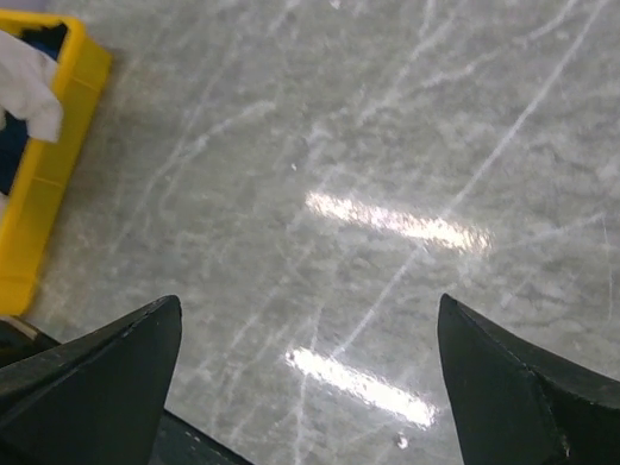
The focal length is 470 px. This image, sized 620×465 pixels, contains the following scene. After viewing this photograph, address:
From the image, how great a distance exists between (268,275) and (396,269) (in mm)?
119

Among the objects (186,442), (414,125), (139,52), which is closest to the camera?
(414,125)

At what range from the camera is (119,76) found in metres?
0.580

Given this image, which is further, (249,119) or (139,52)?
(139,52)

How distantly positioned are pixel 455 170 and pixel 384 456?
21.9 cm

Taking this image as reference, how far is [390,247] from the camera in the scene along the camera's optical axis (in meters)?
0.365

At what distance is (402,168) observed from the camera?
373 millimetres

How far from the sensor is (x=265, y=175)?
43.9 cm

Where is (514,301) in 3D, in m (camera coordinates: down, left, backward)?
(0.047, -0.140, -0.313)

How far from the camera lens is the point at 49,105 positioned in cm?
51.9

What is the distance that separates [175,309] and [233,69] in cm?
39.4

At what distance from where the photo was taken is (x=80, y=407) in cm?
8.9

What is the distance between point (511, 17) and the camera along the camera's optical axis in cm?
35.4

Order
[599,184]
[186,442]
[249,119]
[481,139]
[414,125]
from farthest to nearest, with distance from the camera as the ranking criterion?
1. [249,119]
2. [186,442]
3. [414,125]
4. [481,139]
5. [599,184]

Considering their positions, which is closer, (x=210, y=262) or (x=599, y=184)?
(x=599, y=184)

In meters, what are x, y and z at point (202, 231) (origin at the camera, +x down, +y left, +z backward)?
(-0.001, 0.105, -0.465)

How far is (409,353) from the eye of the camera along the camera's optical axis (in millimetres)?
342

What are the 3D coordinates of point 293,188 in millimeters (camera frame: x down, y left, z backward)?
(-39, 15, -422)

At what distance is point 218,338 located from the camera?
0.431 metres

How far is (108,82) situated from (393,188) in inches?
16.13

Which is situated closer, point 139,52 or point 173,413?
point 173,413

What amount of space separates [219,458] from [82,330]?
23.2cm

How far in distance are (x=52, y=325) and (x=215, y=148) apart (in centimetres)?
29.7
